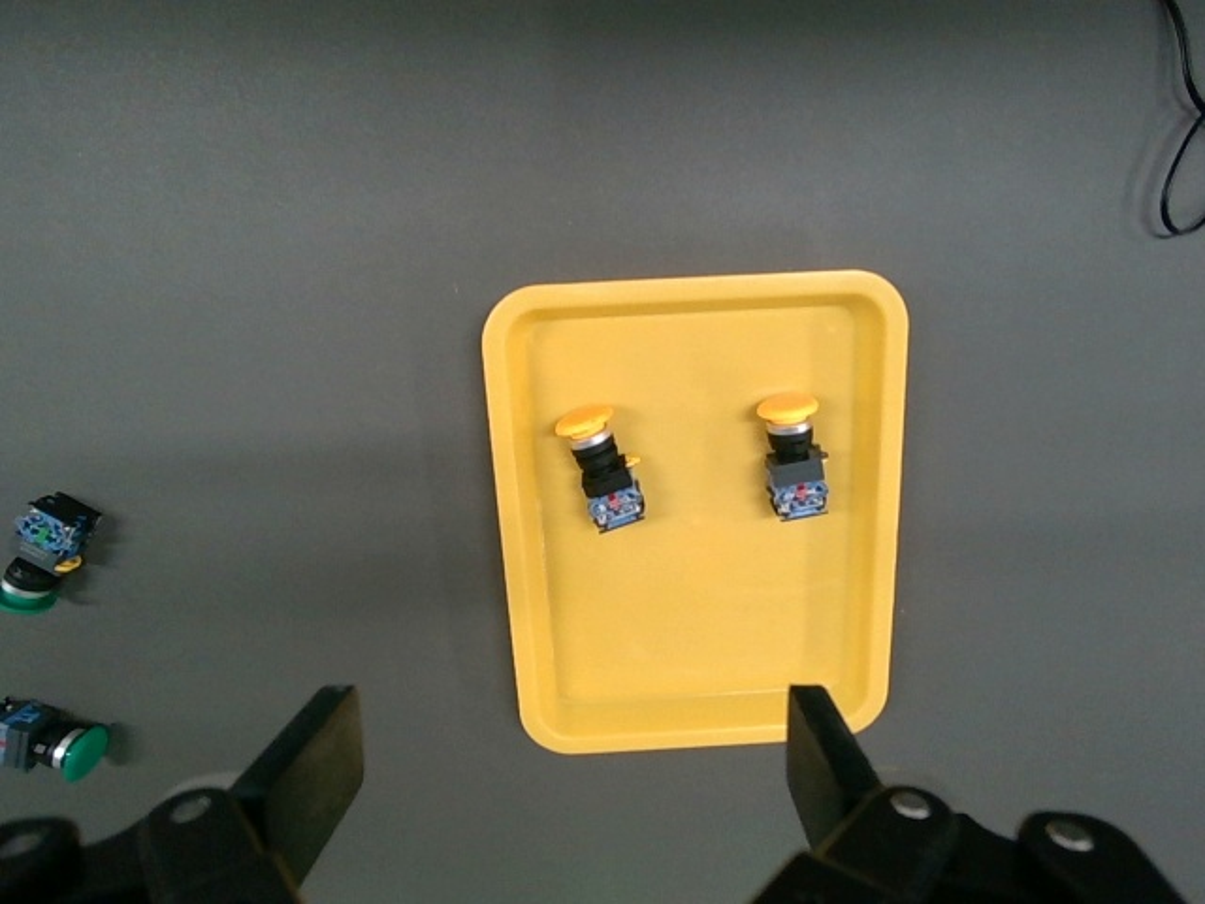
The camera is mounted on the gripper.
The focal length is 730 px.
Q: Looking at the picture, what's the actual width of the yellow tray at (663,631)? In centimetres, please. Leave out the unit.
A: 26.4
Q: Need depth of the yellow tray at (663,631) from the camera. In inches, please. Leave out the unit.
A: 21.2
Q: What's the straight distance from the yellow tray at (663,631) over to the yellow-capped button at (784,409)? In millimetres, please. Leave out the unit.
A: 190
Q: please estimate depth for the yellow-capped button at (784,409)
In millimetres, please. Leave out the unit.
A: 465
